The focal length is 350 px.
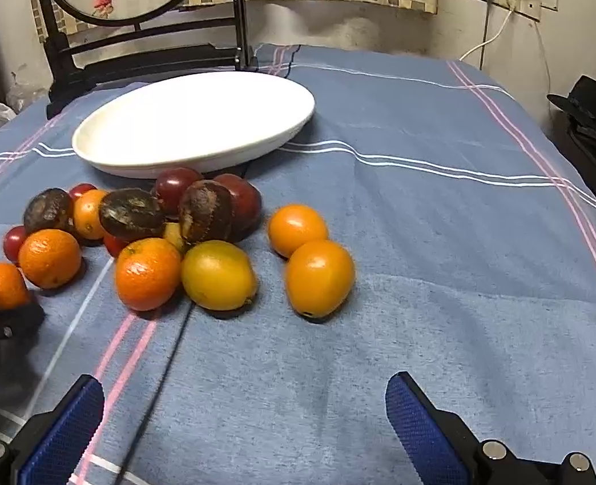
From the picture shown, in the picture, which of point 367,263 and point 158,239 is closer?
point 158,239

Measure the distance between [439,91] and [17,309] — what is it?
588mm

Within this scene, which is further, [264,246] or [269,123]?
[269,123]

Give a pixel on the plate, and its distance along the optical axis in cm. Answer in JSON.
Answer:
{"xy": [196, 119], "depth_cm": 38.0}

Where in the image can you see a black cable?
[164,373]

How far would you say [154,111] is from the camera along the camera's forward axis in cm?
40.3

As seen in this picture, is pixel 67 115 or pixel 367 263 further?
pixel 67 115

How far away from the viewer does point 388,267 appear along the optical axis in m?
0.21

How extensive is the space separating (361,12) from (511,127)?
842 millimetres

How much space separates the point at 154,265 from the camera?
17.5cm

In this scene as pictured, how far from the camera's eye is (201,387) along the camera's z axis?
15.6 centimetres

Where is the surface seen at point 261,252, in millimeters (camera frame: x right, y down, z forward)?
(-23, 7, 225)

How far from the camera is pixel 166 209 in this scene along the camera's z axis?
0.790ft

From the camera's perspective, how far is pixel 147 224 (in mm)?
193

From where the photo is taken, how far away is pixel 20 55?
1071 mm

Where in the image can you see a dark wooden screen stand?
[136,42]

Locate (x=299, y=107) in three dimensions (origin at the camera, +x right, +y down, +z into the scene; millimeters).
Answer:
(5, -143, 354)

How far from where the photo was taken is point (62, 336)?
6.70 inches

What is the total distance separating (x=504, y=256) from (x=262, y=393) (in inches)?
7.61

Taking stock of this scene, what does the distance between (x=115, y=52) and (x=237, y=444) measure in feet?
4.77
